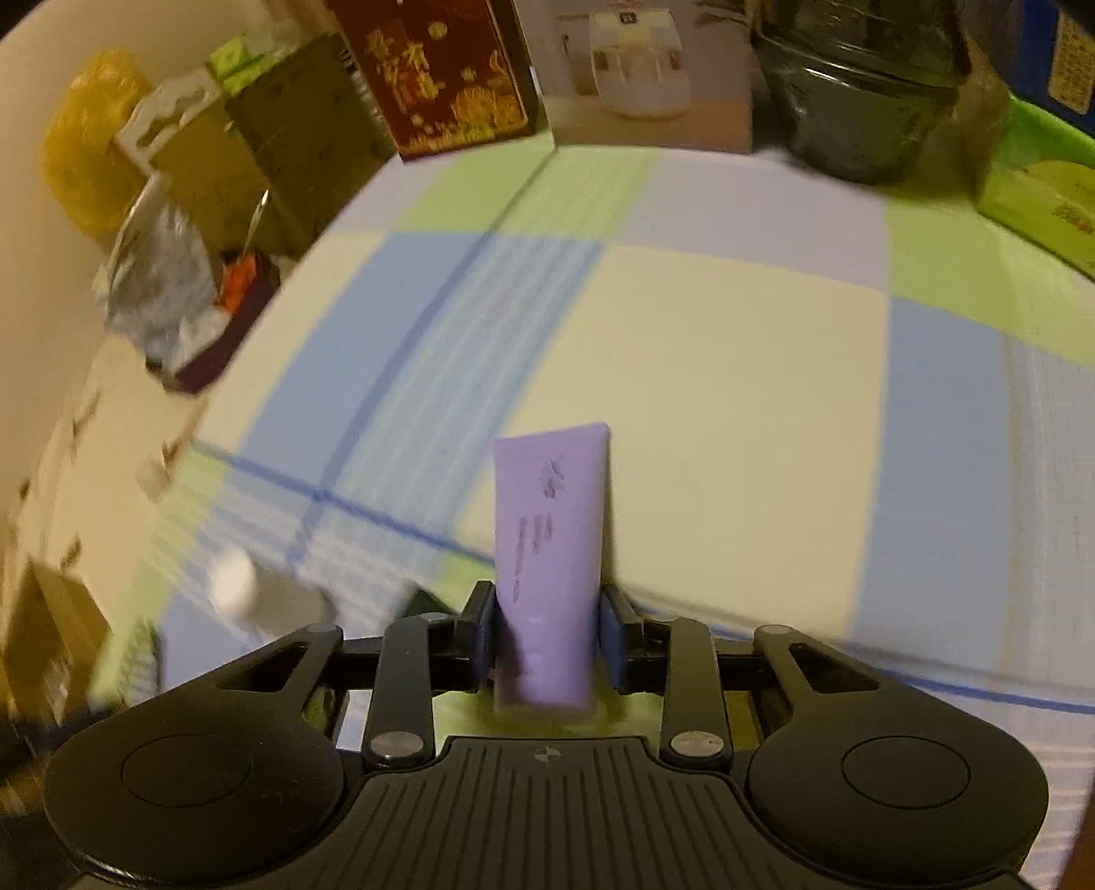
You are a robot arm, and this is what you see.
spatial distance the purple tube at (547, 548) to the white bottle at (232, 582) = 0.112 m
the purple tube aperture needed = 0.029 m
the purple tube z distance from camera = 0.136 m
